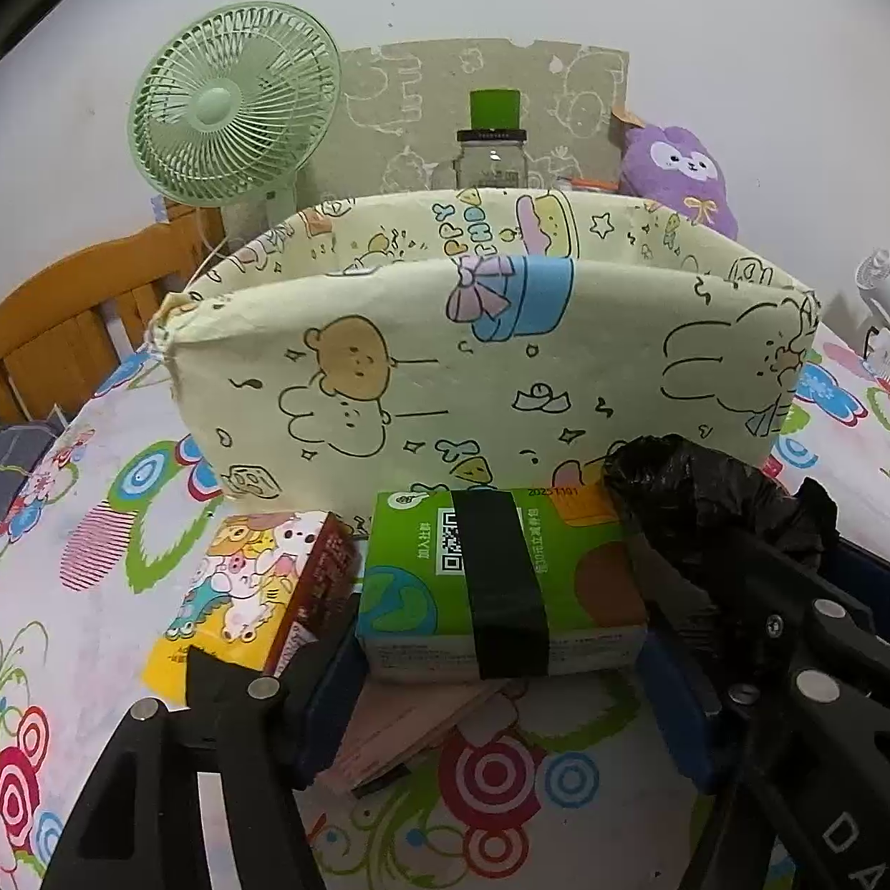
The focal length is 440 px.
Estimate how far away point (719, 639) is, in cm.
9.5
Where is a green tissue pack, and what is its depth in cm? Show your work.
Location: (497, 581)
Edge pixels: (363, 589), (631, 578)
Size in the image = √((631 - 363)² + (589 - 578)²) = 268 px
True size ≈ 6.9 cm
Depth = focal length · true size / size in the image = 440 · 6.9 / 268 = 11.3 cm
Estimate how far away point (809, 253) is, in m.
0.537
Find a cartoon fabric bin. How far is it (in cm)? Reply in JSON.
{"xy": [482, 359], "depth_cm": 10.4}
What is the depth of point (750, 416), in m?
0.124
